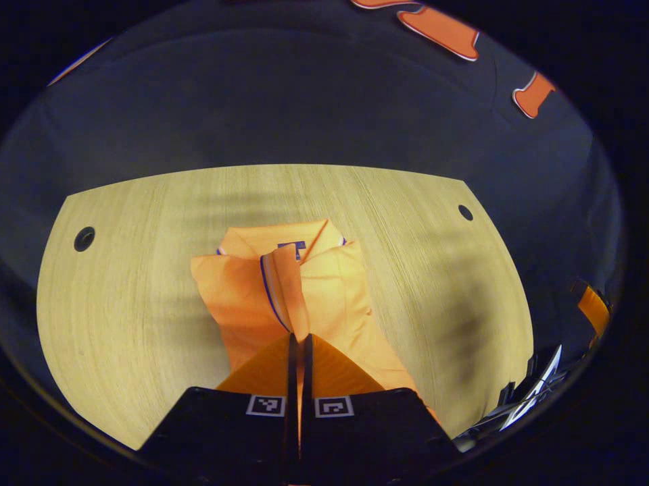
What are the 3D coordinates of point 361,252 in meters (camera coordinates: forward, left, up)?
(0.327, -0.057, -0.017)

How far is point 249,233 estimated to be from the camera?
0.983 feet

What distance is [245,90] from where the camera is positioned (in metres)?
0.216

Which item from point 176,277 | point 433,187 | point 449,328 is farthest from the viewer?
point 433,187

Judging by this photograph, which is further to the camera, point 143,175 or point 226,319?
point 143,175

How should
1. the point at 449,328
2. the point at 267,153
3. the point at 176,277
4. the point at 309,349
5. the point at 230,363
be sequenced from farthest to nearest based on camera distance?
the point at 267,153, the point at 449,328, the point at 176,277, the point at 230,363, the point at 309,349

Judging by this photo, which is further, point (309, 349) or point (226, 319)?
point (226, 319)

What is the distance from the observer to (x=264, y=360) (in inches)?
4.10

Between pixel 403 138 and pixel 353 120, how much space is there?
5.04 inches

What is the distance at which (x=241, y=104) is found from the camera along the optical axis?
240mm

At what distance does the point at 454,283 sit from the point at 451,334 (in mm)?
111

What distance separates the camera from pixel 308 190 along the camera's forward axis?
0.390 m

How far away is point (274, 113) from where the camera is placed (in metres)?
0.273

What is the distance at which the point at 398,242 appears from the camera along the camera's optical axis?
1.211ft

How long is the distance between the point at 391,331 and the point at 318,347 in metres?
0.194

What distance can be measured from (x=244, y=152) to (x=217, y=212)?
0.141m

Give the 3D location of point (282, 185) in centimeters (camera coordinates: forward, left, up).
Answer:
(38.2, 7.5, 12.2)

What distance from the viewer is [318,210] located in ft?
1.212

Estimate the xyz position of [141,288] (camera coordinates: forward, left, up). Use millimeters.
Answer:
(217, 255, -72)

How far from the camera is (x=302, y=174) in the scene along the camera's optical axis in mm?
407

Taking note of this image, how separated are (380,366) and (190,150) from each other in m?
0.490

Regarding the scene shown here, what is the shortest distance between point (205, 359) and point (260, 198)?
0.297m

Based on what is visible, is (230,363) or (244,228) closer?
(230,363)
